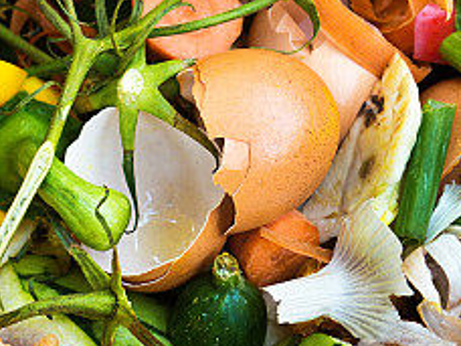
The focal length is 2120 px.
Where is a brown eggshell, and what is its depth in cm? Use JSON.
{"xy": [265, 130], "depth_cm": 52.0}
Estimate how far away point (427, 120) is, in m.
0.532
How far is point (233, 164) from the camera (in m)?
0.516
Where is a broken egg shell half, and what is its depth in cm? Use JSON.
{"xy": [162, 199], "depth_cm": 54.9}
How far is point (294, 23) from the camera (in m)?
0.545
